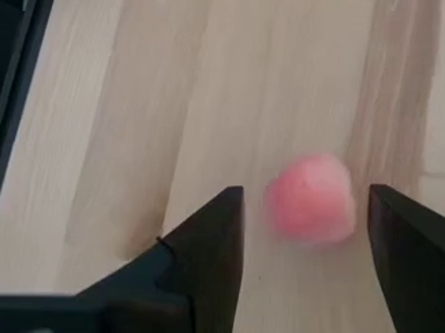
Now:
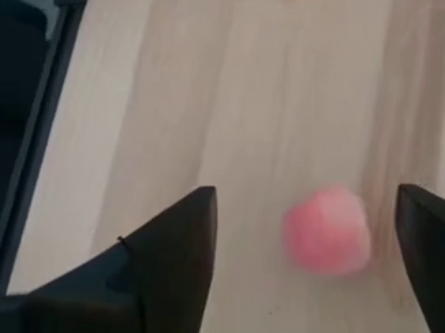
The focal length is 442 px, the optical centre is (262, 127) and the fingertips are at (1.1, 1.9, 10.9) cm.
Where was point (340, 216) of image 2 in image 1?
[324, 185]
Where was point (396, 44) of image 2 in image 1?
[385, 10]
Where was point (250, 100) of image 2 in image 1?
[234, 68]
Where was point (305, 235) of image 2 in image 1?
[288, 205]
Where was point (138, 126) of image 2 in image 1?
[117, 98]
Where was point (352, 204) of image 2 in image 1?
[337, 171]
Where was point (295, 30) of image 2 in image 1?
out of view
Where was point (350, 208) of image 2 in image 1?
[335, 176]
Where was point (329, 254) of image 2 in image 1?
[313, 224]
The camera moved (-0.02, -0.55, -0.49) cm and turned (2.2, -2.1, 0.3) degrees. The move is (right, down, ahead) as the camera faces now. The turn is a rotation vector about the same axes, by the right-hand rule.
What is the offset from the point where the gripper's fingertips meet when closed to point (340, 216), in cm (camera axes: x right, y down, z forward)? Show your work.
Same point in image 1: (324, 185)
Lens distortion: small
With the camera's turn undone = (324, 185) rotated by (-2.2, 2.1, -0.3) degrees = (341, 202)
Disparity in y = 202 - 216 = -14 px
Pixels from centre = 202 - 127 = 75 px
Depth = (focal length * move down - pixels from centre * move ahead) / disparity = (442 * (-0.55) - 75 * (-0.49)) / (-14) = (-243.1 - (-36.75)) / (-14) = -206.35 / (-14) = 14.7 cm
Right of the camera = (x - centre x) * depth / focal length = (340 - 262) * 14.7 / 442 = 2.6 cm
Down from the camera = (y - centre y) * depth / focal length = (216 - 127) * 14.7 / 442 = 3.0 cm
Offset = (right, down, depth) - fingertips = (2.6, 3.0, 14.7) - (1.1, 1.9, 10.9) = (1.5, 1.1, 3.8) cm
Between the fingers? no
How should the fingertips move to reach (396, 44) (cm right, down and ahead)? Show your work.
Same point in image 1: (385, 10)
Lens distortion: small
With the camera's turn undone = (385, 10) rotated by (-2.2, 2.1, -0.3) degrees = (401, 26)
Disparity in y = 26 - 44 = -18 px
Pixels from centre = 26 - 127 = -101 px
Depth = (focal length * move down - pixels from centre * move ahead) / disparity = (442 * (-0.55) - (-101) * (-0.49)) / (-18) = (-243.1 - 49.49) / (-18) = -292.59 / (-18) = 16.3 cm
Right of the camera = (x - centre x) * depth / focal length = (396 - 262) * 16.3 / 442 = 4.9 cm
Down from the camera = (y - centre y) * depth / focal length = (44 - 127) * 16.3 / 442 = -3.1 cm
Offset = (right, down, depth) - fingertips = (4.9, -3.1, 16.3) - (1.1, 1.9, 10.9) = (3.8, -5.0, 5.4) cm
Between the fingers? no
